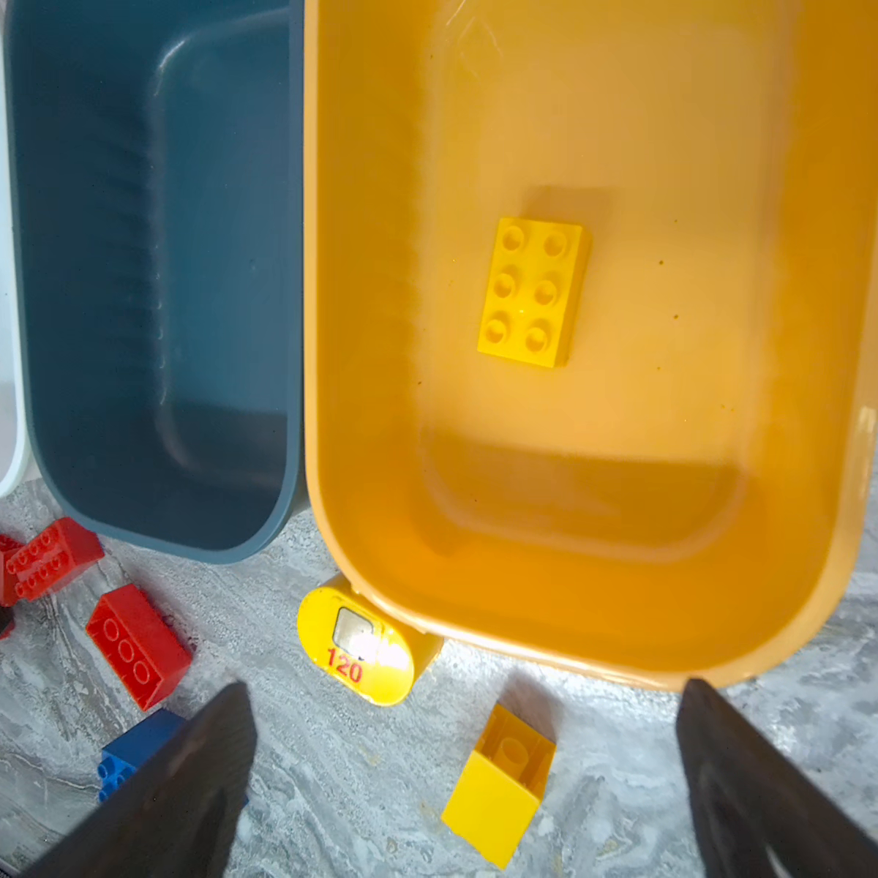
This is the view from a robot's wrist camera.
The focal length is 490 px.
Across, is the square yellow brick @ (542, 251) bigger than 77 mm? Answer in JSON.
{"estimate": false}

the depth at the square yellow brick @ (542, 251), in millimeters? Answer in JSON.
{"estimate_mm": 177}

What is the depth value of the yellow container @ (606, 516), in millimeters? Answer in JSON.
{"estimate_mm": 201}

